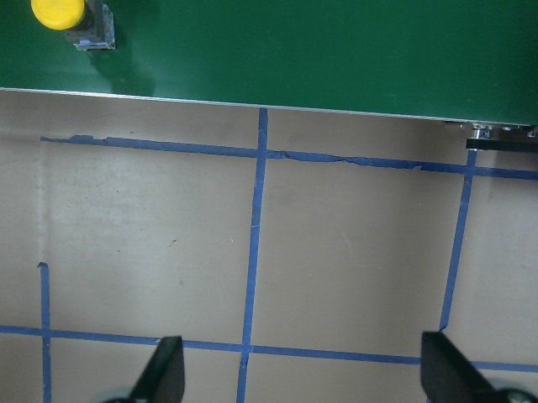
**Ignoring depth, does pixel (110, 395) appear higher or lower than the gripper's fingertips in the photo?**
lower

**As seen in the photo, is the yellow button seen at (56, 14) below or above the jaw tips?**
above

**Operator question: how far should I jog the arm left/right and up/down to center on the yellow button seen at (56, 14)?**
left 0.175 metres, up 0.184 metres

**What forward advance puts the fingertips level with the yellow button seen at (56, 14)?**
about 0.156 metres

